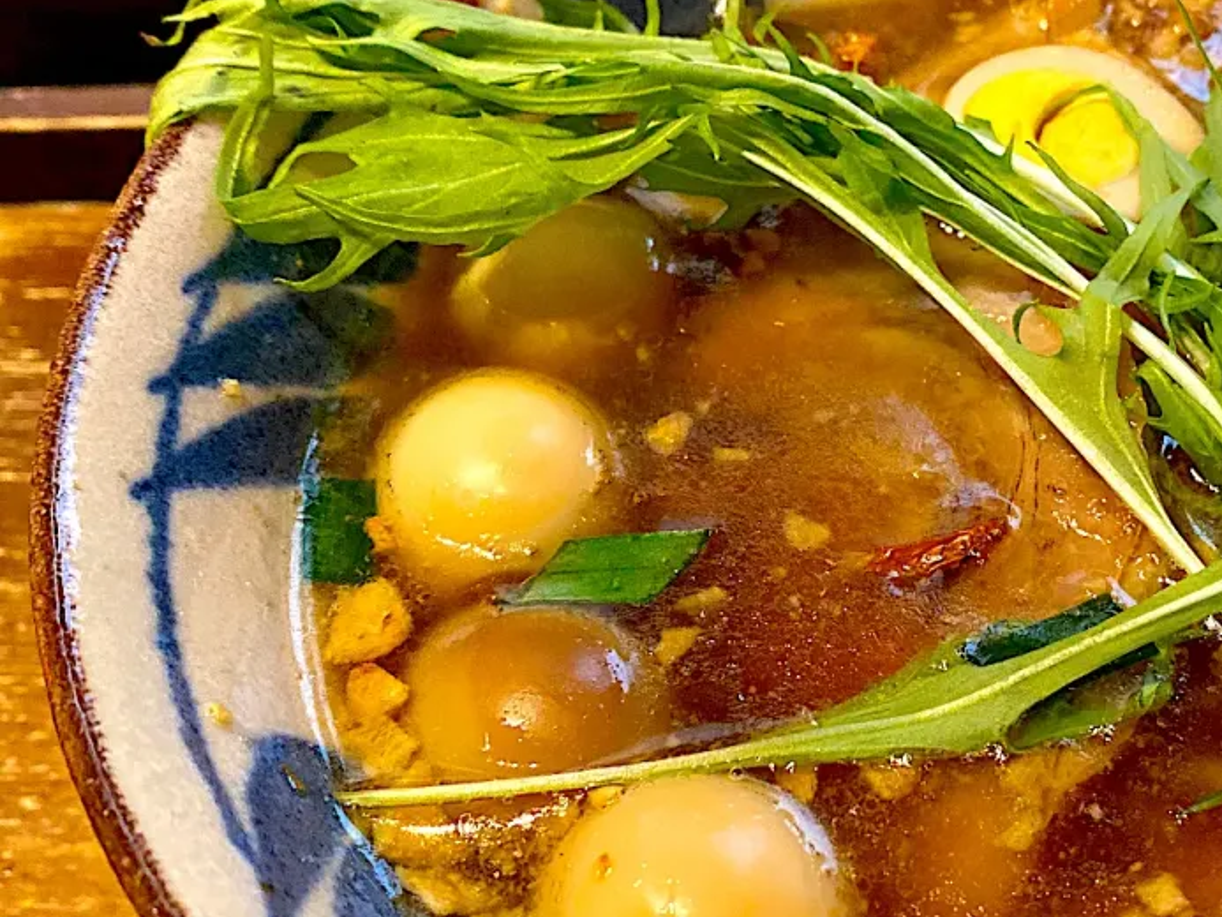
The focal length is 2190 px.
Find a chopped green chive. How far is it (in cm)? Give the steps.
Location: (612, 568)
Endpoints: (501, 598), (709, 536)
Apparent size = √((709 - 501)² + (598 - 536)²) = 217 px
Real size ≈ 2.6 cm
Distance = focal length · real size / apparent size = 2190 · 2.6 / 217 = 26.2 cm
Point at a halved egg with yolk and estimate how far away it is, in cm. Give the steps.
Location: (1074, 113)
Endpoints: (960, 80), (1198, 147)
Apparent size = √((1198 - 960)² + (147 - 80)²) = 247 px
Real size ≈ 3.4 cm
Distance = focal length · real size / apparent size = 2190 · 3.4 / 247 = 30.1 cm
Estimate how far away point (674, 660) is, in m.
0.256
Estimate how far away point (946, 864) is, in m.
0.240
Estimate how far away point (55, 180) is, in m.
0.327
